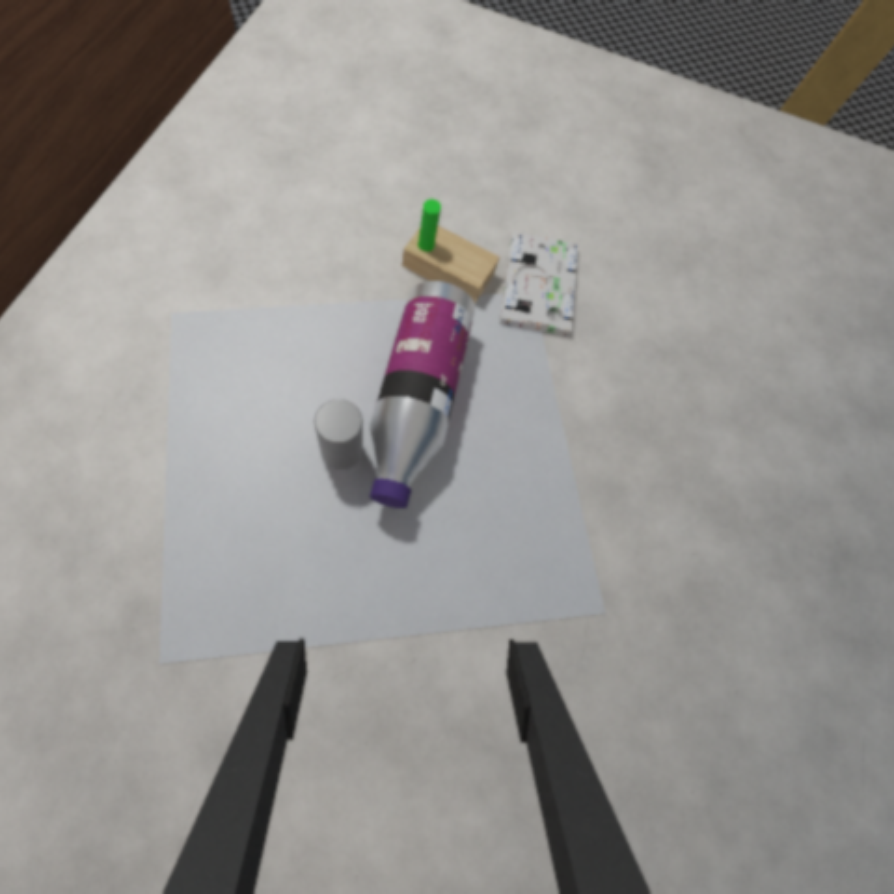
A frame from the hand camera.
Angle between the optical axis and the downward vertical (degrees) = 22°
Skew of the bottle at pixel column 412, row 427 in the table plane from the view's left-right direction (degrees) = 78°
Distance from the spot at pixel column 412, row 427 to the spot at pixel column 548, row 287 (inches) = 9 inches
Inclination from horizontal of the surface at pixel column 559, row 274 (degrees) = 0°
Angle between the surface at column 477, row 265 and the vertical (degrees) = 89°
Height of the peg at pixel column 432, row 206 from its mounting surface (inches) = 2 inches
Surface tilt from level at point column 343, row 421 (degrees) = 0°
